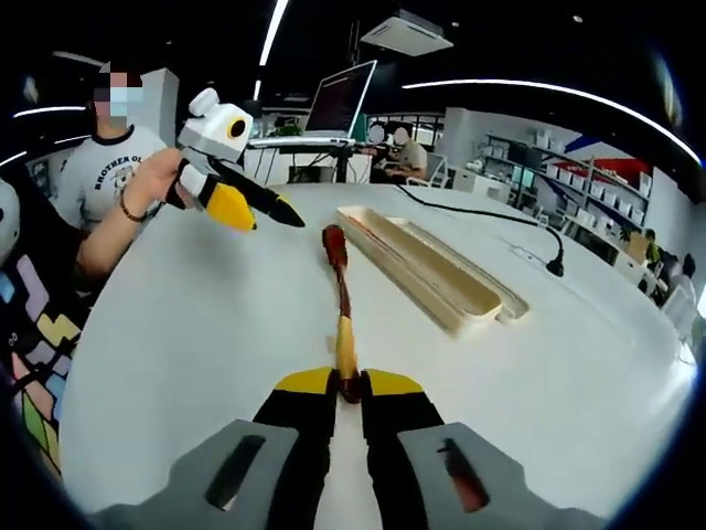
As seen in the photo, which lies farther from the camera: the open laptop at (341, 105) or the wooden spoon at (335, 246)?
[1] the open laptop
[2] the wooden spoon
[1] the open laptop
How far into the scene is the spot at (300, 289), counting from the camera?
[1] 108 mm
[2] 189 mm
[2] 189 mm
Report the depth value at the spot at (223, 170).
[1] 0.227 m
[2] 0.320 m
[1] 0.227 m
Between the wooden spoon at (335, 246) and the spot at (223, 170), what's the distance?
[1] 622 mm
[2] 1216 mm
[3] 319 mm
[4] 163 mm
[4] 163 mm
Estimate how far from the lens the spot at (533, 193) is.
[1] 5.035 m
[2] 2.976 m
[2] 2.976 m
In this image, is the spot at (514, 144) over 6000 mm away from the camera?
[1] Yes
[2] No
[2] No
